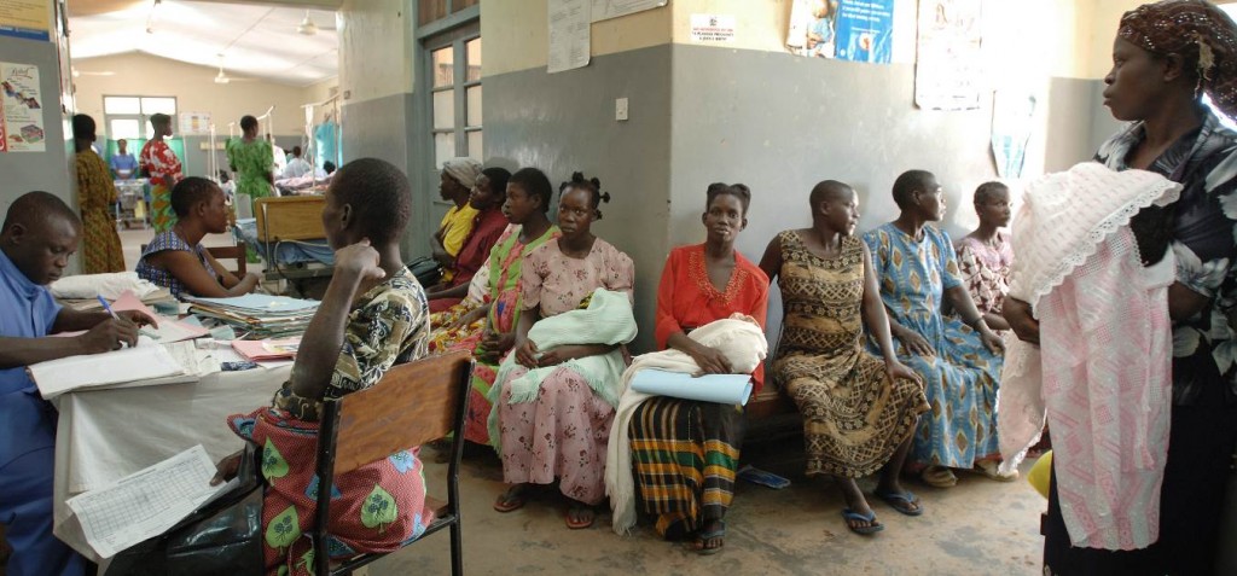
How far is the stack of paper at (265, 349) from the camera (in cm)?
238.2
